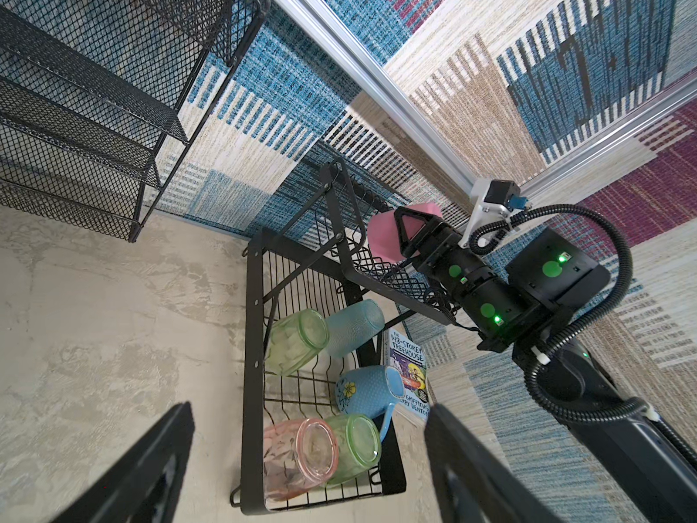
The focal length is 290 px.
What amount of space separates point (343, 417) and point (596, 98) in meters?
0.735

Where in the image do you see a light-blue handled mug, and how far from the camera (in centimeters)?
(364, 389), 51.6 centimeters

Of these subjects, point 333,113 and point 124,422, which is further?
point 333,113

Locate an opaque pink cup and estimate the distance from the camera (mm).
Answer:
(380, 240), 461 mm

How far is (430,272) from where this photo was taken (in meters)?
0.410

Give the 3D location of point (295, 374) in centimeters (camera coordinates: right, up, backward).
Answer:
(-9.6, -18.4, -50.6)

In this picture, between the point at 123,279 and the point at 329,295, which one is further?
the point at 329,295

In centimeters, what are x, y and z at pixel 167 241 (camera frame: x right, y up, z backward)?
(-30.7, 3.1, -45.7)

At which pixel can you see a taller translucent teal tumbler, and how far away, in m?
(356, 326), 0.547 m

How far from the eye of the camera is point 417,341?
3.157ft

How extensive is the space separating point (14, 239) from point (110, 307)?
0.131 m

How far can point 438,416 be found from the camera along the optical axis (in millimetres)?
92

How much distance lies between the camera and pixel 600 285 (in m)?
0.314

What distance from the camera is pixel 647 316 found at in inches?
26.17

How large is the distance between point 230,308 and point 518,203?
1.468 ft

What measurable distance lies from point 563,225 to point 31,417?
3.302 feet

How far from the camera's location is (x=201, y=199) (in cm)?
51.3

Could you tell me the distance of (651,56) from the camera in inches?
23.23

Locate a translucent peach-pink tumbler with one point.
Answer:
(299, 452)

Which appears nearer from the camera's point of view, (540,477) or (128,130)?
(128,130)

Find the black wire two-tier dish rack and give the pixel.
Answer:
[248,362]

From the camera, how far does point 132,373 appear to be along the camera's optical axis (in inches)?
13.16
